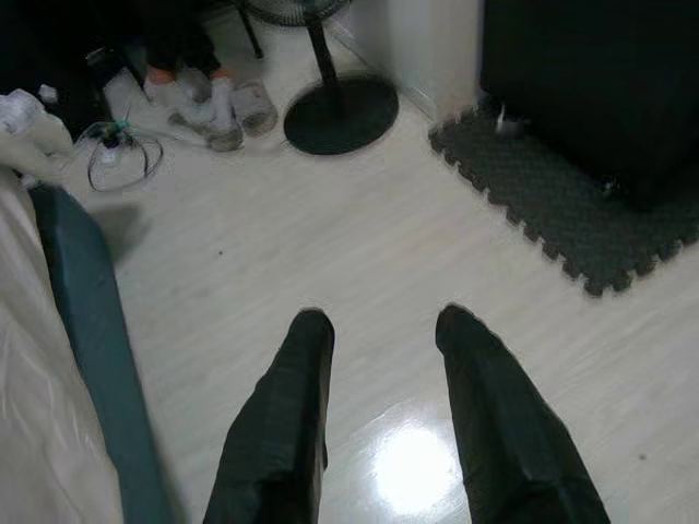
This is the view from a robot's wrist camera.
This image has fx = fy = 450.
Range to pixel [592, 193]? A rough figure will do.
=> In camera coordinates, pixel [592, 193] has a depth of 90 cm.
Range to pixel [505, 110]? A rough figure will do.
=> In camera coordinates, pixel [505, 110] has a depth of 103 cm.
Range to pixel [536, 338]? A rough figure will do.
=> In camera coordinates, pixel [536, 338] has a depth of 80 cm.
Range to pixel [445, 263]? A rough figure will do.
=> In camera coordinates, pixel [445, 263] has a depth of 91 cm.
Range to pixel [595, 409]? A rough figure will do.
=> In camera coordinates, pixel [595, 409] has a depth of 72 cm.
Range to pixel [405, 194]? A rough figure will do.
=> In camera coordinates, pixel [405, 194] has a depth of 103 cm.
